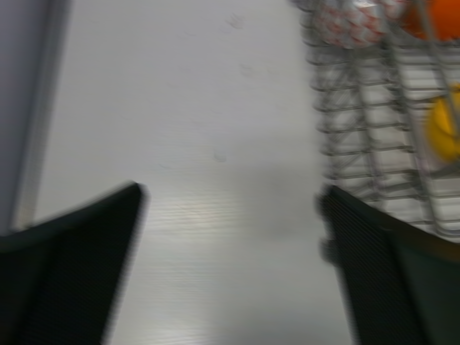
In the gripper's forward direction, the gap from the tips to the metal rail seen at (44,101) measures 24 cm.
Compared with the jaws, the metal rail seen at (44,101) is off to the left.
